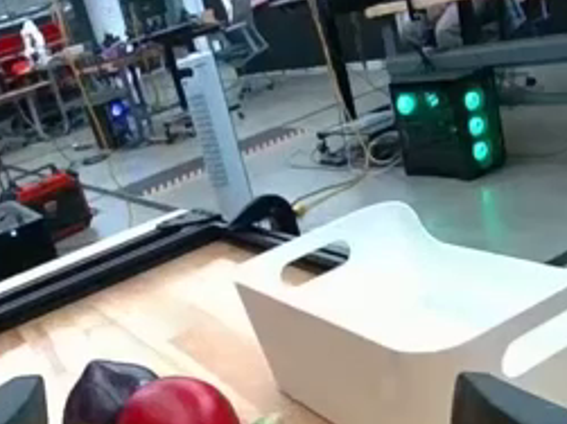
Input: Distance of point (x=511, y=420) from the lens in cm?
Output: 9
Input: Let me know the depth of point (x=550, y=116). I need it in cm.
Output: 443
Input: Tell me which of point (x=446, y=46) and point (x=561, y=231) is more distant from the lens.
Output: point (x=446, y=46)
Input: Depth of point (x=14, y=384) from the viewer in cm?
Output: 10
